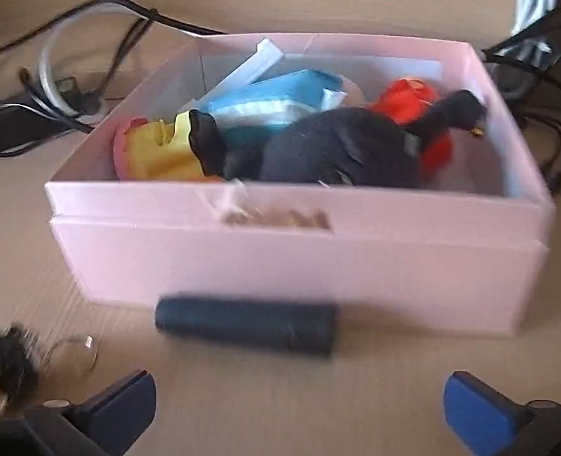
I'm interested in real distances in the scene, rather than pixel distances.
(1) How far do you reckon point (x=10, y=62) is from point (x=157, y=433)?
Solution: 404 millimetres or so.
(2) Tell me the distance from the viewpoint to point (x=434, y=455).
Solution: 142 millimetres.
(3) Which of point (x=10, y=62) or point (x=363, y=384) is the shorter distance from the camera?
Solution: Point (x=363, y=384), it seems.
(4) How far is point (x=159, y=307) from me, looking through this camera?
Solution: Somewhere near 191 millimetres.
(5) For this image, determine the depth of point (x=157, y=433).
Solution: Close to 158 millimetres.
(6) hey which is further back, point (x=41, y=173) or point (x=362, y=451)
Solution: Farther: point (x=41, y=173)
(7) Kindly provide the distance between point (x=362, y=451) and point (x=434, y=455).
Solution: My estimate is 25 millimetres.
